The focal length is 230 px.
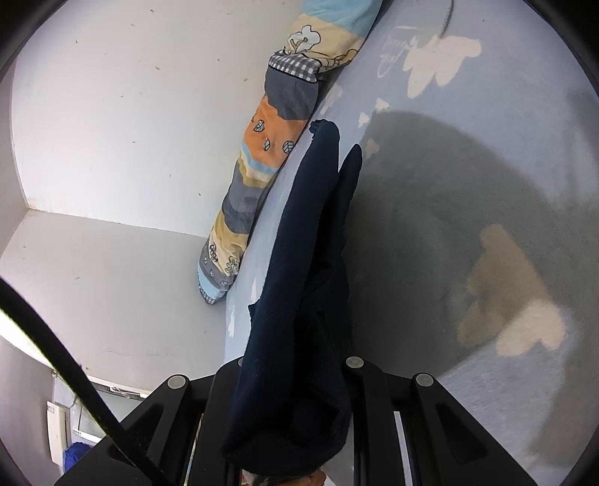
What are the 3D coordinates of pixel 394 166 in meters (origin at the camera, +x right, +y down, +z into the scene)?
(0.115, -0.107, 0.236)

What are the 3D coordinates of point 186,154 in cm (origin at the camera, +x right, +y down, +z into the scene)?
(-60.3, -56.7, 106.8)

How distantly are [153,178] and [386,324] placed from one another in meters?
1.42

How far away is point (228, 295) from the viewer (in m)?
1.25

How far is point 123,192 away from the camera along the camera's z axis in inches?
44.82

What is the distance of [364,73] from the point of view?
12.21 inches

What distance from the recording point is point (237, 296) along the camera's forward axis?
3.305ft

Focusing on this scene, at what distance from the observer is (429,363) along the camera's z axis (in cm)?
15.7

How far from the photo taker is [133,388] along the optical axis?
2.678ft

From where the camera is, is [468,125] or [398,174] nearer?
[468,125]

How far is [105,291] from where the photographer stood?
1.01 metres

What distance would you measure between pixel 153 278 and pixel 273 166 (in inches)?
42.42

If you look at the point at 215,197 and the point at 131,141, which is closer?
the point at 131,141

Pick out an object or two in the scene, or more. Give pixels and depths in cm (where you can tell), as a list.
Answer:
- sheet (467, 179): 14.6 cm
- garment (299, 283)

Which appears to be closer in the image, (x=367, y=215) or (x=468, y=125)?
(x=468, y=125)

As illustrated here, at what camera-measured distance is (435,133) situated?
178mm

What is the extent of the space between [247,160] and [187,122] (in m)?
0.63

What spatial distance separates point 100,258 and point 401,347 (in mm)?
1656
